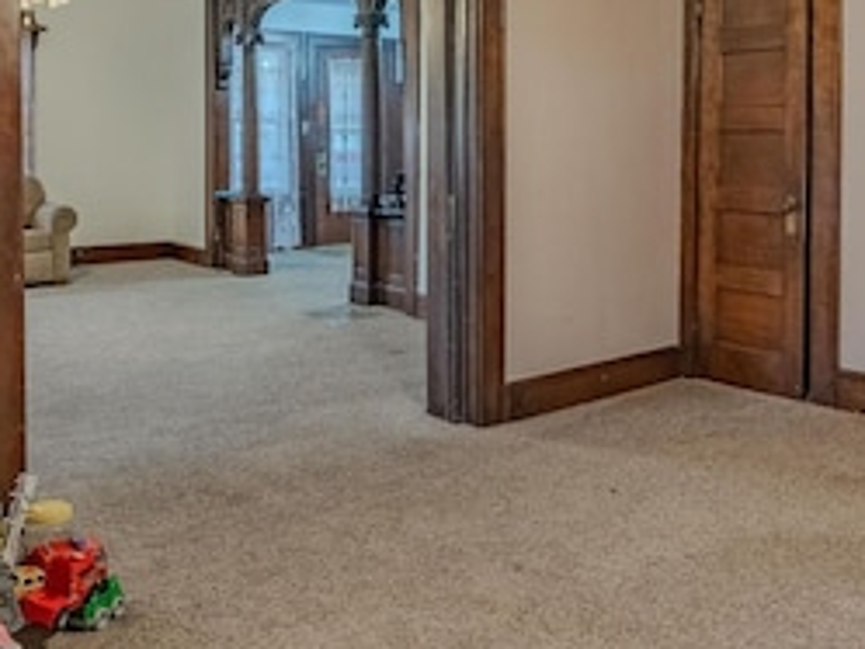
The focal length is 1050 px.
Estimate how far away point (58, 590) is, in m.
2.422
